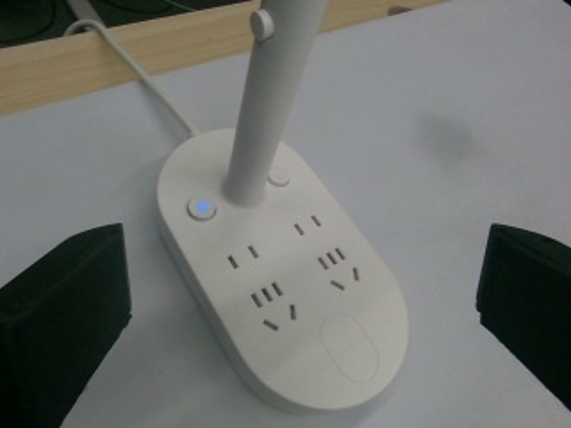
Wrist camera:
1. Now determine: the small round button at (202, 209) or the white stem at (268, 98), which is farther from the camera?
the small round button
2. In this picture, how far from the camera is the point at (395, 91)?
36.0 cm
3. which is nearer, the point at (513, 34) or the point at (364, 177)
the point at (364, 177)
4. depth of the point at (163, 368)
19.8 cm
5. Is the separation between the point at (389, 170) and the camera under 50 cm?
yes
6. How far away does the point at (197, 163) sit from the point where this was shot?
23.0 cm
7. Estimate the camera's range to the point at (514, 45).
45.3 cm
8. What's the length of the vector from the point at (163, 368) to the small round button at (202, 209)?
8.6 cm
